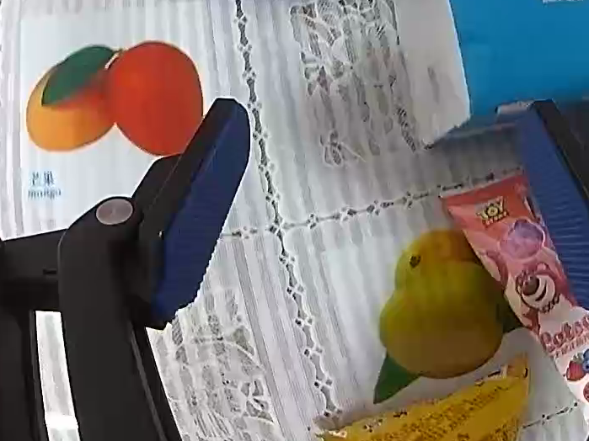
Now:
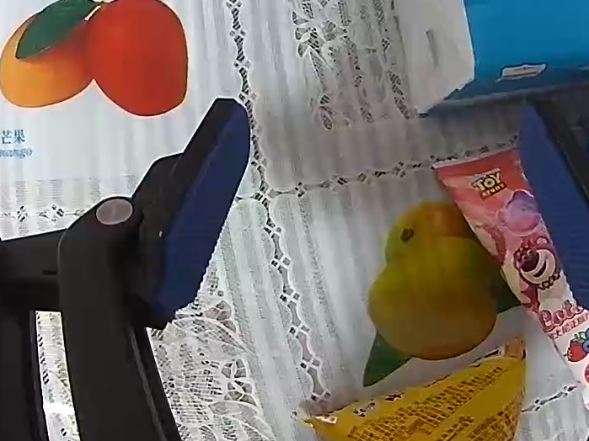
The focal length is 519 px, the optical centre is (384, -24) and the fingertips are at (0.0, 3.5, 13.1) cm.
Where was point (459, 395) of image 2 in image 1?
[460, 413]
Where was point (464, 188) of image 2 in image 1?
[469, 216]
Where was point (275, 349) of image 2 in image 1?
[291, 370]
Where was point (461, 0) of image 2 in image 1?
[456, 41]
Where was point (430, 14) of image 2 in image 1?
[430, 52]
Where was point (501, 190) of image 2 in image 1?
[504, 218]
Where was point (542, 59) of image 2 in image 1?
[537, 94]
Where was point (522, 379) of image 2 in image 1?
[523, 397]
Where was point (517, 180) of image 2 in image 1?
[520, 208]
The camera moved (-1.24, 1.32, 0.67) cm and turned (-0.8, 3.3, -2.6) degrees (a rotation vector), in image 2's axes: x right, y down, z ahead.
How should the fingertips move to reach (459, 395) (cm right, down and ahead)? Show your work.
Same point in image 1: (460, 413)
Lens distortion: too large to triangulate
Depth by eye ≈ 12.5 cm
Right of the camera ≈ 2.4 cm
Down from the camera ≈ 13.4 cm
From the fingertips = (right, down, depth) − fingertips = (2.4, 13.4, 12.5) − (0.0, 3.5, 13.1) = (2.4, 9.9, -0.6) cm
Between the fingers? no
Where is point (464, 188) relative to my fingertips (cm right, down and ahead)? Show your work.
Same point in image 1: (469, 216)
Lens distortion: noticeable, but triangulation still works here
Without the rotation = (469, 216) rotated by (0.8, -3.3, 2.6) degrees = (428, 208)
Shift in x = 428 − 464 = -36 px
Pixels from centre = 428 − 384 = 44 px
Depth = (focal length × move right − pixels from centre × move ahead) / shift = (519 × (-1.24) − 44 × 0.67) / (-36) = (-643.56 − 29.48) / (-36) = -673.04 / (-36) = 18.7 cm
Right of the camera ≈ 3.1 cm
Down from the camera ≈ 8.2 cm
From the fingertips = (right, down, depth) − fingertips = (3.1, 8.2, 18.7) − (0.0, 3.5, 13.1) = (3.1, 4.7, 5.6) cm
Between the fingers? no
